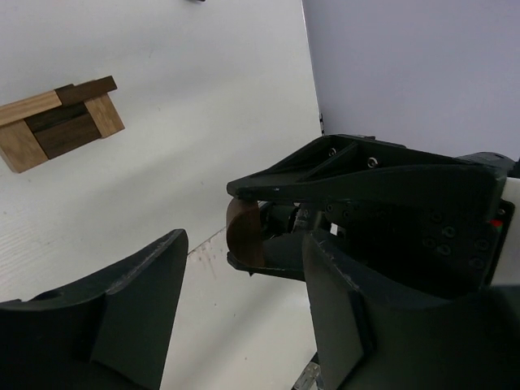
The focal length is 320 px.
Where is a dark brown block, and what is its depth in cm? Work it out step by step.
Location: (75, 133)
Endpoints: (41, 146), (94, 124)
Size in the image = sqrt((94 - 41)^2 + (146 - 124)^2) = 57 px
True size ≈ 5.7 cm
Depth = focal length * true size / size in the image = 320 * 5.7 / 57 = 32.0 cm
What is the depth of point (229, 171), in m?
0.55
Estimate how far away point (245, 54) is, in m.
0.55
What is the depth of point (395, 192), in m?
0.14
